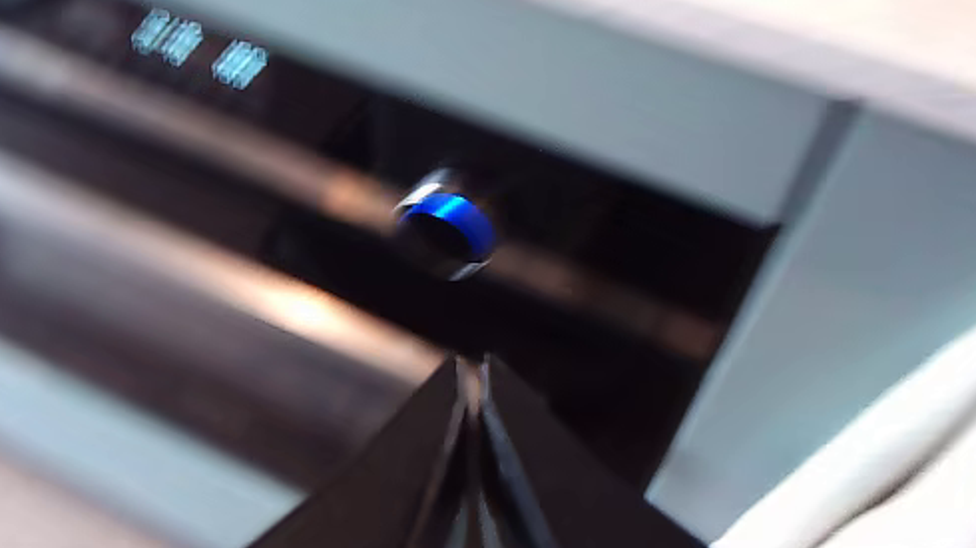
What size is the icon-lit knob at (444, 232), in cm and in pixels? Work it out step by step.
Real size ~ 5.1 cm
Edges: (412, 189), (474, 272)
Apparent size = sqrt((474 - 412)**2 + (272 - 189)**2) = 104 px
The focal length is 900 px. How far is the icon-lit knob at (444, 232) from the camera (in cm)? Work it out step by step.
Depth = focal length * real size / apparent size = 900 * 5.1 / 104 = 44.1 cm
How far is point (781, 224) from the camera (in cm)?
34.4
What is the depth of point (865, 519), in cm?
36.2
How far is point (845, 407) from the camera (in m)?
0.379
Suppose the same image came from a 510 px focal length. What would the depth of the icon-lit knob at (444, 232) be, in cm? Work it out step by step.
Depth = focal length * real size / apparent size = 510 * 5.1 / 104 = 25.0 cm
